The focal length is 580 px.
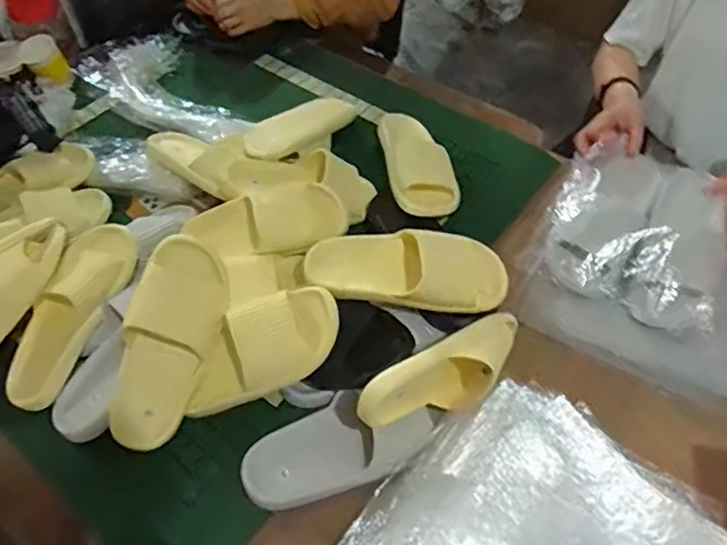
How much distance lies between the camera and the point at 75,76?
1010 mm

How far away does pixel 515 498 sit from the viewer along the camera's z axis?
0.61m

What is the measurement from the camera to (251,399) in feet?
2.27

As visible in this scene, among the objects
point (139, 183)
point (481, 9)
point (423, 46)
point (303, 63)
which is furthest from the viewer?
point (423, 46)

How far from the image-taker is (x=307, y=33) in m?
1.15

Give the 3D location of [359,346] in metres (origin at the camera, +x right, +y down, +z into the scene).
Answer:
(-0.004, 0.093, 0.723)

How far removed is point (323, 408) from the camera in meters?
0.70

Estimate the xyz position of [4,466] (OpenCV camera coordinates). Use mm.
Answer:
(-427, 231, 691)

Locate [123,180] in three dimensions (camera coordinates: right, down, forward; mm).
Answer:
(-375, -144, 907)

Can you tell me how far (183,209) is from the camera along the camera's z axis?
0.88 meters

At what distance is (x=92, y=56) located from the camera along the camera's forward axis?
105.2 centimetres

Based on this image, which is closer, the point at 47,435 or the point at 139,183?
the point at 47,435

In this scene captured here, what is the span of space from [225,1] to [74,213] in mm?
479

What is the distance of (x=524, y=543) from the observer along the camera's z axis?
59.0 centimetres

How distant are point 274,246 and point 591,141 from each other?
0.53 meters

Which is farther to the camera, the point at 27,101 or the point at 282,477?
the point at 27,101

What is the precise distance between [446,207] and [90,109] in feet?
2.12

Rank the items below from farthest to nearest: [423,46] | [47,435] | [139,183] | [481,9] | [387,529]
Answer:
[423,46] → [481,9] → [139,183] → [47,435] → [387,529]

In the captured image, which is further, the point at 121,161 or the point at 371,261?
the point at 121,161

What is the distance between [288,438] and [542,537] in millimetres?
293

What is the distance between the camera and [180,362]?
26.90 inches

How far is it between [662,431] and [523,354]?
0.624 ft

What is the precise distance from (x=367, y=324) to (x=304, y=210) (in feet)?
0.57
